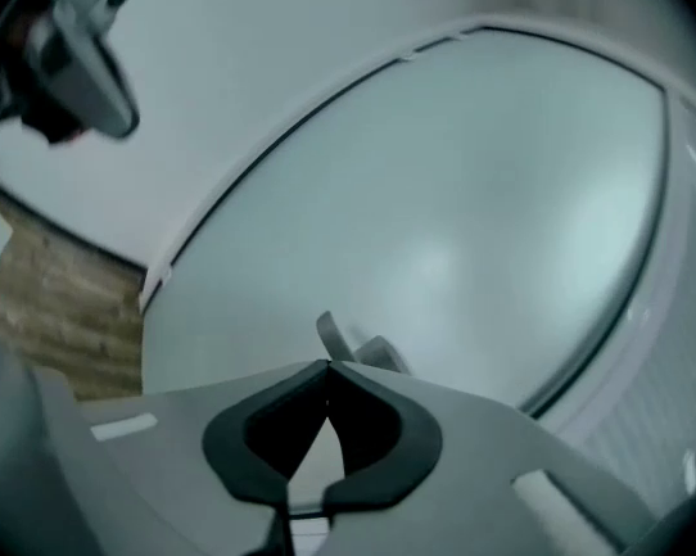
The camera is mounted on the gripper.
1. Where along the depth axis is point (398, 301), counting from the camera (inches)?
Looks like 9.4 in.
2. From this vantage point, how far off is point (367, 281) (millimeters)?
265 mm.
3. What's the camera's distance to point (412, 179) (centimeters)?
Its depth is about 28.9 cm.
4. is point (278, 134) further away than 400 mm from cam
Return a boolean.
true
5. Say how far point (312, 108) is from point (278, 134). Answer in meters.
About 0.145 m.
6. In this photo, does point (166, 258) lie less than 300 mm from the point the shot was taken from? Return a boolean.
false
